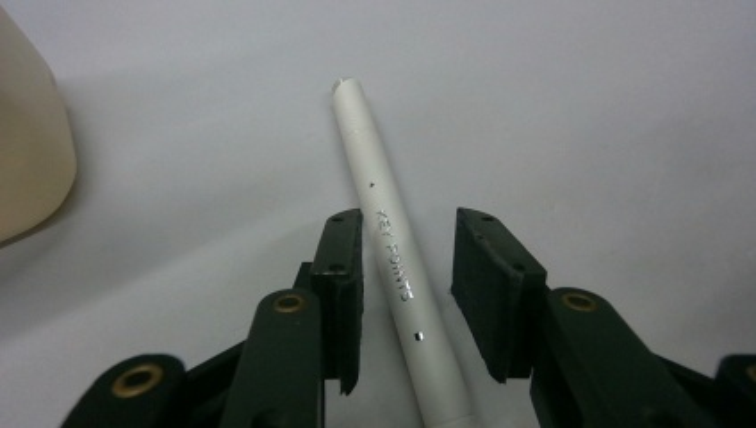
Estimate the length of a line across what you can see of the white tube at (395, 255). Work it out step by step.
Real size ≈ 1.1 cm
Edges: (377, 261), (417, 249)
Size in the image = √((417 − 377)² + (261 − 249)²) = 42 px
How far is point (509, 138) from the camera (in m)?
0.148
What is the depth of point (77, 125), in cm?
14.6
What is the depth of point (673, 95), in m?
0.163
